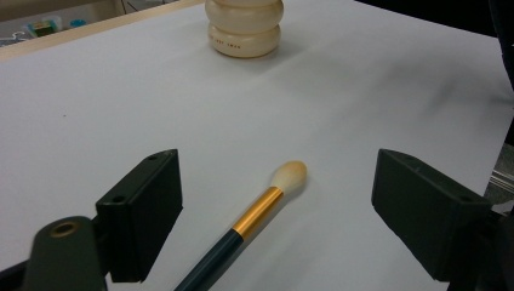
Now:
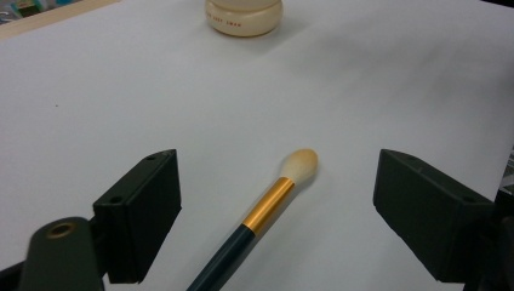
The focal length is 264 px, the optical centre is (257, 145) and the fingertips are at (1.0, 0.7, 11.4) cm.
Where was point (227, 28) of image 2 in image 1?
[227, 50]
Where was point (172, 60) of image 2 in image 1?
[175, 77]
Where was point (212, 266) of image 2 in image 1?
[201, 267]
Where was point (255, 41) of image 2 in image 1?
[253, 62]
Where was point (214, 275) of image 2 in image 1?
[202, 276]
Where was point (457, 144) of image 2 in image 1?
[446, 154]
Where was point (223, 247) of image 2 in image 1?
[212, 250]
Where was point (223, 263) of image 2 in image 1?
[211, 265]
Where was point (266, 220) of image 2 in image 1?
[255, 225]
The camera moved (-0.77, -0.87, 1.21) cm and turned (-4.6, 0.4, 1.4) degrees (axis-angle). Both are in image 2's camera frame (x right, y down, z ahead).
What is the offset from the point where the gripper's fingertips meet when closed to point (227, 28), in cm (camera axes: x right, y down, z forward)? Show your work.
Match in image 1: (227, 50)
Lens distortion: small
Without the rotation = (227, 50) rotated by (4.6, -0.4, -1.4) degrees = (221, 26)
Shift in x = 221 − 227 = -6 px, too small to triangulate
Depth by eye ≈ 32.6 cm
Right of the camera ≈ -3.7 cm
Down from the camera ≈ -14.6 cm
From the fingertips = (right, down, depth) − fingertips = (-3.7, -14.6, 32.6) − (1.0, 0.7, 11.4) = (-4.7, -15.3, 21.2) cm
Between the fingers? no
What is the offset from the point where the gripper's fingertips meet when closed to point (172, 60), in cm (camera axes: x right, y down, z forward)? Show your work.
Match in image 1: (175, 77)
Lens distortion: small
Without the rotation = (175, 77) rotated by (4.6, -0.4, -1.4) degrees = (169, 56)
Shift in y = 56 − 60 = -4 px, too small to triangulate
Depth by eye ≈ 30.2 cm
Right of the camera ≈ -9.7 cm
Down from the camera ≈ -9.9 cm
From the fingertips = (right, down, depth) − fingertips = (-9.7, -9.9, 30.2) − (1.0, 0.7, 11.4) = (-10.7, -10.6, 18.8) cm
Between the fingers? no
